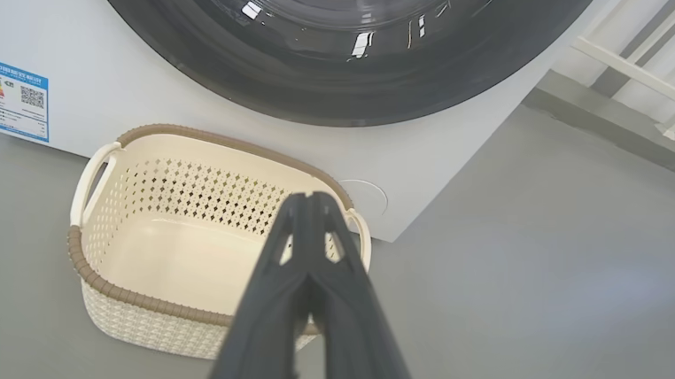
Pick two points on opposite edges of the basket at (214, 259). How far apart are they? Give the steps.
Actual span ≈ 23.2 cm
Endpoints: (191, 356), (243, 141)
Span in pixels = √((243 − 191)² + (356 − 141)²) = 221 px
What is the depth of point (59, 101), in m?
0.49
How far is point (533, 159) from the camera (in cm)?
111.5
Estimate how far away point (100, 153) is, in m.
0.43
